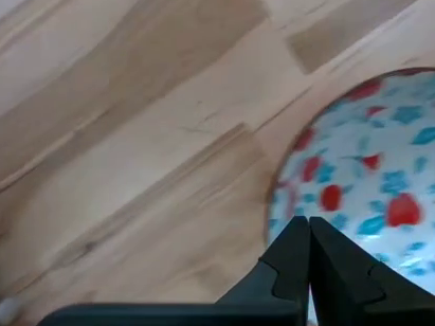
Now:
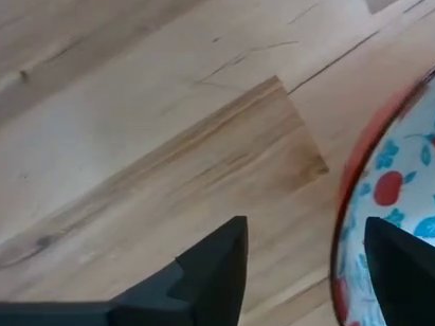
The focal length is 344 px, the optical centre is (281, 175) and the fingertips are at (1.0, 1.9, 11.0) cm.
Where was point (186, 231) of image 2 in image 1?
[187, 235]
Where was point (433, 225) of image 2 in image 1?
[372, 225]
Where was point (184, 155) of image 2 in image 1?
[182, 180]
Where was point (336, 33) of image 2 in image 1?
[282, 89]
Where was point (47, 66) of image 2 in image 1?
[91, 126]
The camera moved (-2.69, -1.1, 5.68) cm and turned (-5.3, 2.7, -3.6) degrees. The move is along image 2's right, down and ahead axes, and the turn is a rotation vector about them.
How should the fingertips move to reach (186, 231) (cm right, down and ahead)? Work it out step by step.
Same point in image 1: (187, 235)
Lens distortion: small
With the camera's turn undone = (187, 235) rotated by (5.3, -2.7, 3.6) degrees = (168, 197)
Shift in y = 197 - 231 = -34 px
Pixels from centre = 197 - 175 = 22 px
Depth = (focal length × move down - pixels from centre × move ahead) / shift = (344 × (-1.1) - 22 × 5.68) / (-34) = (-378.4 - 124.96) / (-34) = -503.36 / (-34) = 14.8 cm
Right of the camera = (x - centre x) × depth / focal length = (186 - 281) × 14.8 / 344 = -4.1 cm
Down from the camera = (y - centre y) × depth / focal length = (231 - 175) × 14.8 / 344 = 2.4 cm
From the fingertips = (right, down, depth) - fingertips = (-4.1, 2.4, 14.8) - (1.0, 1.9, 11.0) = (-5.1, 0.5, 3.8) cm
Is that point where the fingertips would close? no
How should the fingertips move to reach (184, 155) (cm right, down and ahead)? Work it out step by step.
Same point in image 1: (182, 180)
Lens distortion: small, but there's too little parallax to triangulate reliably
Estimated depth ≈ 14.0 cm
Right of the camera = (x - centre x) × depth / focal length = (184 - 281) × 14.0 / 344 = -3.9 cm
Down from the camera = (y - centre y) × depth / focal length = (155 - 175) × 14.0 / 344 = -0.8 cm
From the fingertips = (right, down, depth) - fingertips = (-3.9, -0.8, 14.0) - (1.0, 1.9, 11.0) = (-4.9, -2.7, 3.0) cm
Is that point where the fingertips would close? no
